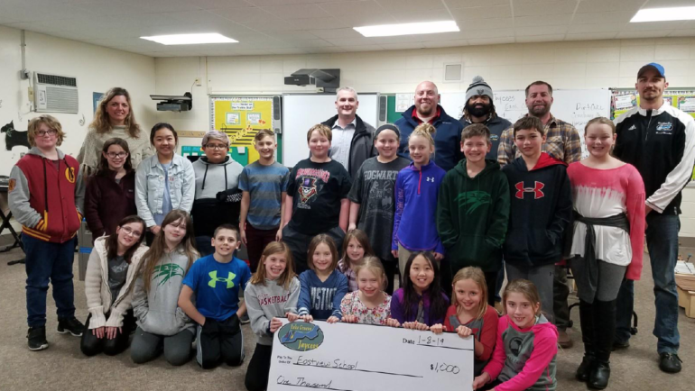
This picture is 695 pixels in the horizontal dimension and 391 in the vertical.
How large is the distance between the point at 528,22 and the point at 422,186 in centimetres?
342

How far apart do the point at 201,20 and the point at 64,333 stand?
3481 mm

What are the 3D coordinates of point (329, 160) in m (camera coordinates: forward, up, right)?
(2.89, 0.21, -0.11)

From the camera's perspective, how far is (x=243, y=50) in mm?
6742

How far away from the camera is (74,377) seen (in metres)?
2.46

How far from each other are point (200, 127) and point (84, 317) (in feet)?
15.2

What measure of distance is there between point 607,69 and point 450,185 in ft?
15.0

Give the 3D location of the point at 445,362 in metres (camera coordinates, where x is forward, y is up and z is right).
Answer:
(1.99, -0.71, 0.42)

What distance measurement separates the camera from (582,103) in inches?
229

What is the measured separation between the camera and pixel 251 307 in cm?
244

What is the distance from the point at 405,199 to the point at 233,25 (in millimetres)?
3787

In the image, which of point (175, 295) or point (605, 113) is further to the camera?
point (605, 113)

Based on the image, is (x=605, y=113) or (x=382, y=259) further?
(x=605, y=113)

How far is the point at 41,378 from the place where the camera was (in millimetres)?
2447

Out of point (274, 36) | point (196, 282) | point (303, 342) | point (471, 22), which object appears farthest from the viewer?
point (274, 36)

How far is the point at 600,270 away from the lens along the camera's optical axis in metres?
2.28

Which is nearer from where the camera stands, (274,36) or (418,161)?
(418,161)

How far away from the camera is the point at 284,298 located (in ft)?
8.04

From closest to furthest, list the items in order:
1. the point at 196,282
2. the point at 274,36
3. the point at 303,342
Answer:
the point at 303,342 < the point at 196,282 < the point at 274,36

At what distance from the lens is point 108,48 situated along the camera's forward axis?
675cm

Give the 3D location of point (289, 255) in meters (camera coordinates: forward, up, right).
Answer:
(2.49, -0.32, -0.31)

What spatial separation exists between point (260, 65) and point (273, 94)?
0.49m

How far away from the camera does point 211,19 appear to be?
198 inches
